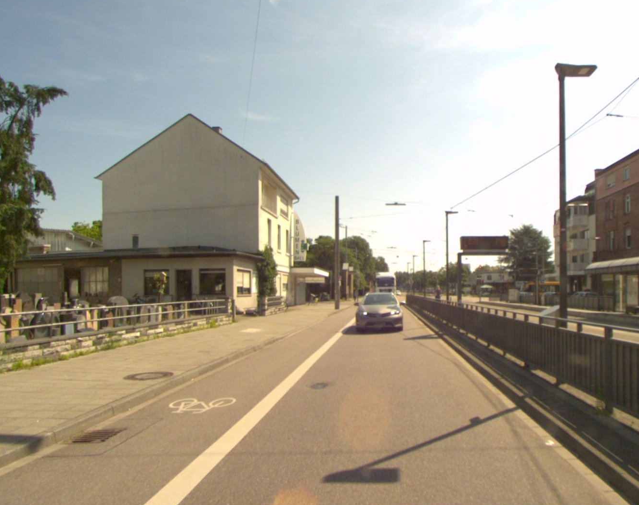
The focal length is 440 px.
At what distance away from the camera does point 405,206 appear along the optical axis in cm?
3542

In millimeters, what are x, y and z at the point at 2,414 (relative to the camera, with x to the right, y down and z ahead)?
(-4082, 2147, 6187)

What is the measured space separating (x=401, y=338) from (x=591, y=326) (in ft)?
34.4

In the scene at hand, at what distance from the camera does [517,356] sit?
7.44 meters

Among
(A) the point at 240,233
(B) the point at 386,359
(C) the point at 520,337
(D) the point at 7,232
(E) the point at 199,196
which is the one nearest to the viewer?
(C) the point at 520,337

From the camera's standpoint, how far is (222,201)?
105 feet

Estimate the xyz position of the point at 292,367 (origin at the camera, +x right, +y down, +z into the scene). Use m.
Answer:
(-0.54, 2.54, 9.59)

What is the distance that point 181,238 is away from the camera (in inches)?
1269

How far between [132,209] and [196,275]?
38.2 ft

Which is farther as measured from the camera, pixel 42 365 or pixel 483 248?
pixel 483 248

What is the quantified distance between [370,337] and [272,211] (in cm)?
2112

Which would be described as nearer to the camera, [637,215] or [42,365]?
[42,365]

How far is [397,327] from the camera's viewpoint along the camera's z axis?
16224 millimetres

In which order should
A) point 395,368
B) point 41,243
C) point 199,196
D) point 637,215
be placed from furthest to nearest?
point 41,243 → point 637,215 → point 199,196 → point 395,368

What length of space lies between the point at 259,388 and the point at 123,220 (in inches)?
1170

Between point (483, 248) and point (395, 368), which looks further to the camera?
point (483, 248)

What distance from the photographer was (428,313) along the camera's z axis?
24.6m

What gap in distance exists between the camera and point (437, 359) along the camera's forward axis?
9.45 m

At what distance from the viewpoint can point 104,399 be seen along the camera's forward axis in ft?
22.8

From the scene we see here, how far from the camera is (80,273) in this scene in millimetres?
28209

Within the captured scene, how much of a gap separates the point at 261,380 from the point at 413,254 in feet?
109

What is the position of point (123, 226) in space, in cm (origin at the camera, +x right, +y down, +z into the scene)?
(-1377, -167, 3412)

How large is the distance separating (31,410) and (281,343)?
334 inches
